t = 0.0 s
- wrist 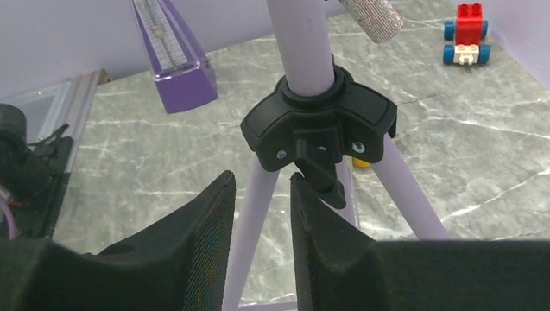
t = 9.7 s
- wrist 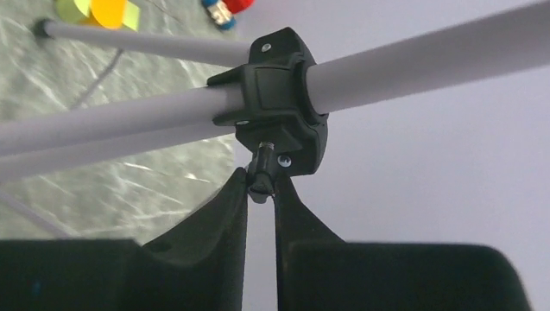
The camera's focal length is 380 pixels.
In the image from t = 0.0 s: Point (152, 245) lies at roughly 0.078 m from the camera.
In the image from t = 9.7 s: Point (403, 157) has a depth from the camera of 0.473 m.
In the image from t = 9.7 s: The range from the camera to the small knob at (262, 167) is 0.139 m.
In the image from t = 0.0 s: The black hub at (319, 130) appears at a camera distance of 0.143 m.
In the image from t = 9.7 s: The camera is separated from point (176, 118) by 0.146 m.
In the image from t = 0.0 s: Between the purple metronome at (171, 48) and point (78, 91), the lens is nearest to the purple metronome at (171, 48).
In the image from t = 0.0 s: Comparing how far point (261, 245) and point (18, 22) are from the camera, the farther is point (18, 22).
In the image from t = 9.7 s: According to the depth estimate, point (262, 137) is 0.153 m from the camera.
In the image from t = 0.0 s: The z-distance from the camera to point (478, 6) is 0.531 m.
